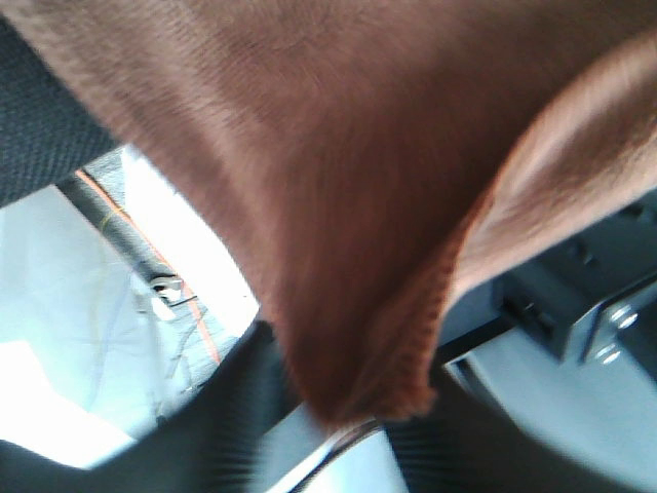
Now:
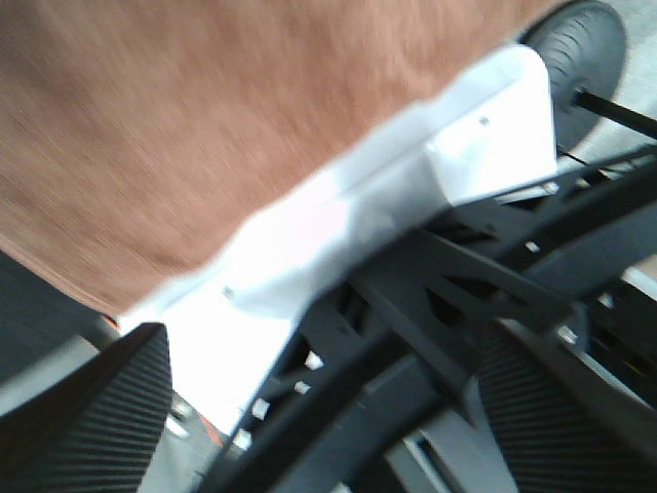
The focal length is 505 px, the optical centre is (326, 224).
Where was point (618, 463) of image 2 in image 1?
on the gripper
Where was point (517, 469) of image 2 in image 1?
on the gripper
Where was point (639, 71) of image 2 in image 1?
out of view
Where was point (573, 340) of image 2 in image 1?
out of view
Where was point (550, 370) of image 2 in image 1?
on the gripper
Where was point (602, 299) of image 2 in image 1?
out of view
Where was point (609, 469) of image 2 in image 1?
on the gripper
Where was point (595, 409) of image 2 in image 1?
on the gripper
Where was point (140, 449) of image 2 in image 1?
on the gripper
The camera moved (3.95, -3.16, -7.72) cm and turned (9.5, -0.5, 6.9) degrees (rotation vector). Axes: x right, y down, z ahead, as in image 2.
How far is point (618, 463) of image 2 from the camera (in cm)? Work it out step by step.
Same point in image 1: it moves with the camera, so can't triangulate
Depth ≈ 7.1 cm
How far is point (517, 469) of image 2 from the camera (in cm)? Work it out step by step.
Same point in image 1: it moves with the camera, so can't triangulate
Depth ≈ 10.4 cm
